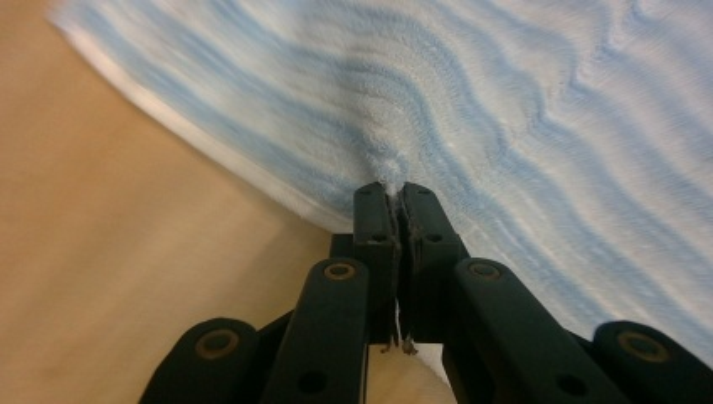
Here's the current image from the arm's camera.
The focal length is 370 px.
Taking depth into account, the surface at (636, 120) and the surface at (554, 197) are 2 in apart.
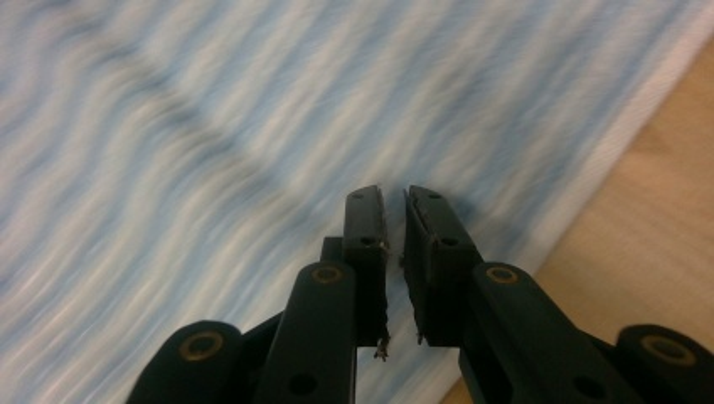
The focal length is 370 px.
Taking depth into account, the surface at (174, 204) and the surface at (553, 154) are 5 in apart.
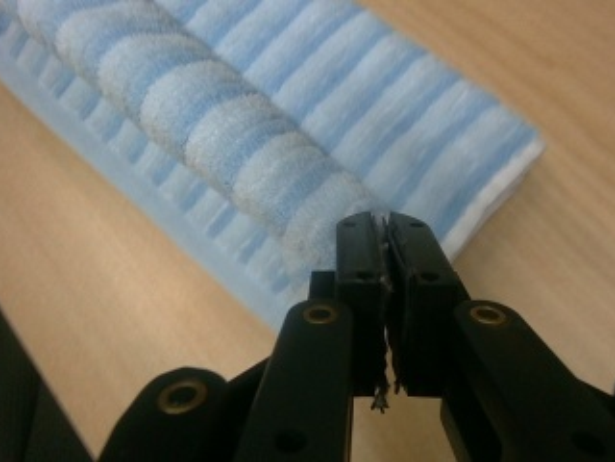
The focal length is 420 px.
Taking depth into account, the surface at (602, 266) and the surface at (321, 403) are 6 in apart.
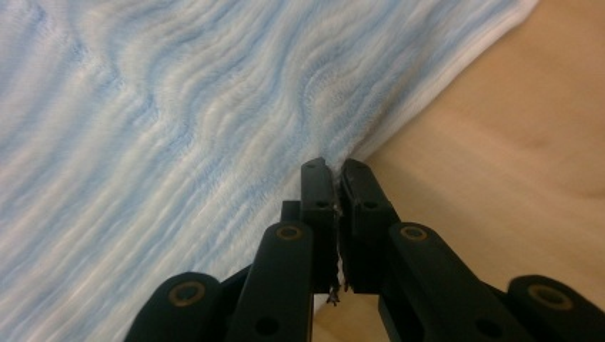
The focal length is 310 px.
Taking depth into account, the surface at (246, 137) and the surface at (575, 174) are 5 in apart.
